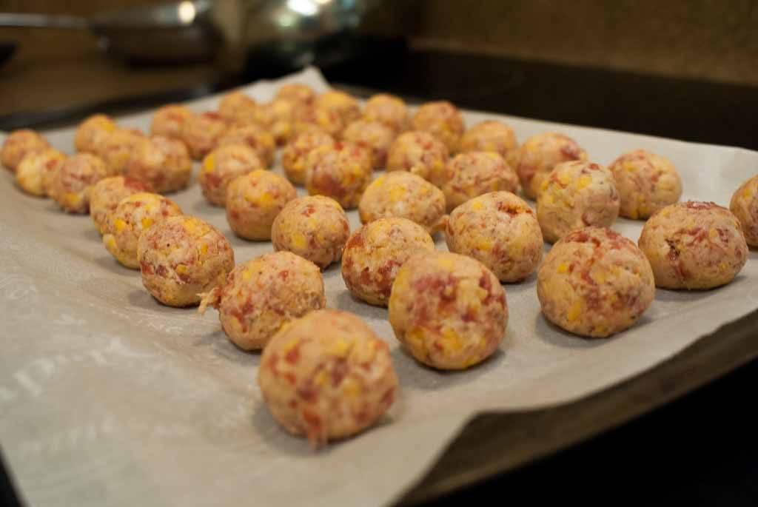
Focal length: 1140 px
What's the grasp width for the sausage cheese ball at (327, 377)? Give it in cm. Leave out the unit.

3.5

Give me the depth of the sausage cheese ball at (327, 377). Give it in cm. Leave out the unit.

28.7

